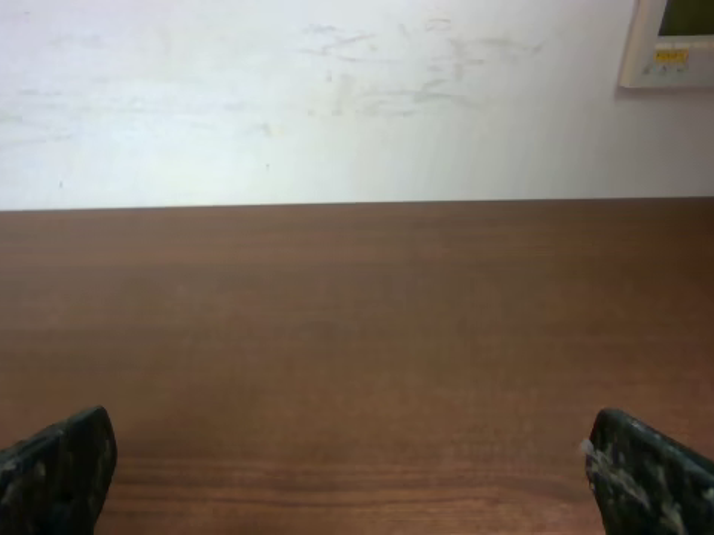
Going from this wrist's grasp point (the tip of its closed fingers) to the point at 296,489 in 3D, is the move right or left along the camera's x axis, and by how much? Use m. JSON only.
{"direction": "left", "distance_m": 0.033}

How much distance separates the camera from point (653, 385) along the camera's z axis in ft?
1.112

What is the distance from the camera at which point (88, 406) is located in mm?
328

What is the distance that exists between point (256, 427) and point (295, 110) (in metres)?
0.383

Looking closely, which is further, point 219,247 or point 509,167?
point 509,167

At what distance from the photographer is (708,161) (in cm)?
60.9

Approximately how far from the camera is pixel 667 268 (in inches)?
18.80

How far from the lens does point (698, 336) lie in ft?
1.265

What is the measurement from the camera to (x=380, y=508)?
262mm

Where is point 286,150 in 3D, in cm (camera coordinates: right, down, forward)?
(-8.6, -14.2, 58.7)

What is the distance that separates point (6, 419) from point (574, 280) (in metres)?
0.472

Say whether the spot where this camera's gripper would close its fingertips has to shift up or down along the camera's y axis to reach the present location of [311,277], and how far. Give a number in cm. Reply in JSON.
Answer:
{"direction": "up", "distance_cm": 2.5}

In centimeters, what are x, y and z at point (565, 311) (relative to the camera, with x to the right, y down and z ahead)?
(18.0, 3.8, 41.7)

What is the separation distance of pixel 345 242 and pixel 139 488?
12.53 inches

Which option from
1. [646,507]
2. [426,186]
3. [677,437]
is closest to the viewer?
[646,507]

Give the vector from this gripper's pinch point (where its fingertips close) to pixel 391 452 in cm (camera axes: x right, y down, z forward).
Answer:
(2.2, 7.8, 19.8)

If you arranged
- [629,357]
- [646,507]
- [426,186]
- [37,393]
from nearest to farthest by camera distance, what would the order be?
[646,507]
[37,393]
[629,357]
[426,186]

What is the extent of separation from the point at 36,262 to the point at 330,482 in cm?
41.2

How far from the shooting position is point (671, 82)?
55.0 centimetres

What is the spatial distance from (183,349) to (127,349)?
45 millimetres

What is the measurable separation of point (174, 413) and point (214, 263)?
201 mm

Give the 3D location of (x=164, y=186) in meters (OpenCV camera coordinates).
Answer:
(-0.244, -0.102, 0.606)

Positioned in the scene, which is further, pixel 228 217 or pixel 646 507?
pixel 228 217

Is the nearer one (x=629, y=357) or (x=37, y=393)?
(x=37, y=393)

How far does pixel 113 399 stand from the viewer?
333 mm

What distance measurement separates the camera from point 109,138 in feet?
1.881

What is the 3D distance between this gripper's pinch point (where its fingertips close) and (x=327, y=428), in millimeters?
226
